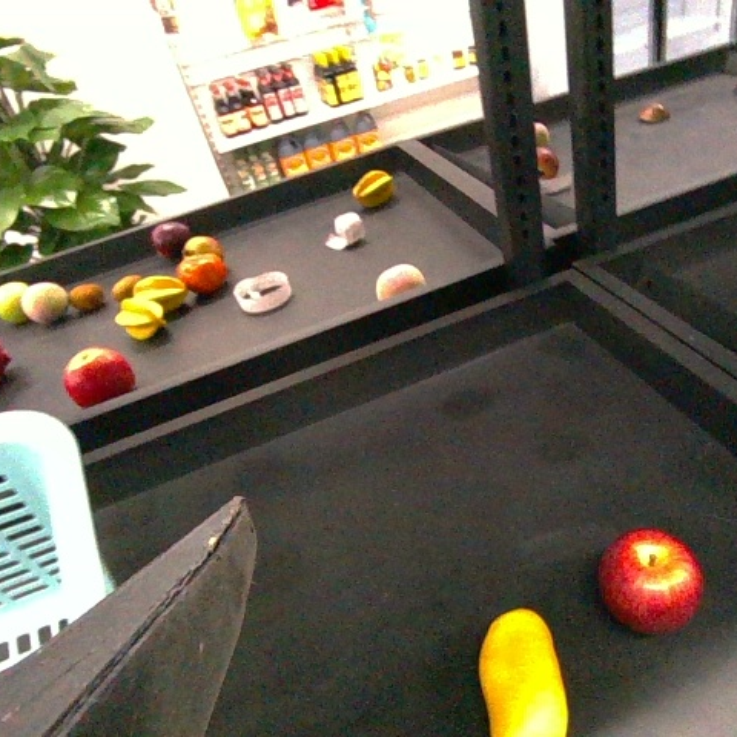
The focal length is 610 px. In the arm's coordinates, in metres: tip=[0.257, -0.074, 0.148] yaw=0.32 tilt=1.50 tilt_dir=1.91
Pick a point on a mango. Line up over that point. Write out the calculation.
Mango: pixel (521, 676)
Going straight down, the gripper lands: below the picture
Gap right in the picture ≈ -0.023 m
Gap up in the picture ≈ 0.175 m
Picture right, in the arm's axes = (cos(yaw), sin(yaw)) = (cos(0.32), sin(0.32)) = (0.949, 0.315)
Picture up, in the arm's axes = (-sin(yaw), cos(yaw)) = (-0.315, 0.949)
Move = gap right × picture right + gap up × picture up = -0.023 × (0.949, 0.315) + 0.175 × (-0.315, 0.949) = (-0.077, 0.159) m
Goal = tip + move = (0.257, -0.074) + (-0.077, 0.159) = (0.180, 0.085) m
Distance to move = √((-0.077)² + 0.159²) = 0.177 m
Already lined up (within 0.02 m)? 0.177 ≥ 0.02, so no
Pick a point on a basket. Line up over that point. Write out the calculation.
Basket: pixel (9, 521)
Going straight down, the gripper lands: below the picture
Gap right in the picture ≈ -0.332 m
Gap up in the picture ≈ 0.204 m
Picture right, in the arm's axes = (cos(yaw), sin(yaw)) = (cos(0.32), sin(0.32)) = (0.949, 0.315)
Picture up, in the arm's axes = (-sin(yaw), cos(yaw)) = (-0.315, 0.949)
Move = gap right × picture right + gap up × picture up = -0.332 × (0.949, 0.315) + 0.204 × (-0.315, 0.949) = (-0.379, 0.089) m
Goal = tip + move = (0.257, -0.074) + (-0.379, 0.089) = (-0.122, 0.015) m
Distance to move = √((-0.379)² + 0.089²) = 0.389 m
Already lined up (within 0.02 m)? 0.389 ≥ 0.02, so no
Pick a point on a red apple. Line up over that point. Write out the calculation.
Red apple: pixel (651, 581)
Going straight down, the gripper lands: below the picture
Gap right in the picture ≈ 0.086 m
Gap up in the picture ≈ 0.228 m
Picture right, in the arm's axes = (cos(yaw), sin(yaw)) = (cos(0.32), sin(0.32)) = (0.949, 0.315)
Picture up, in the arm's axes = (-sin(yaw), cos(yaw)) = (-0.315, 0.949)
Move = gap right × picture right + gap up × picture up = 0.086 × (0.949, 0.315) + 0.228 × (-0.315, 0.949) = (0.010, 0.243) m
Goal = tip + move = (0.257, -0.074) + (0.010, 0.243) = (0.267, 0.169) m
Distance to move = √(0.010² + 0.243²) = 0.243 m
Already lined up (within 0.02 m)? 0.243 ≥ 0.02, so no
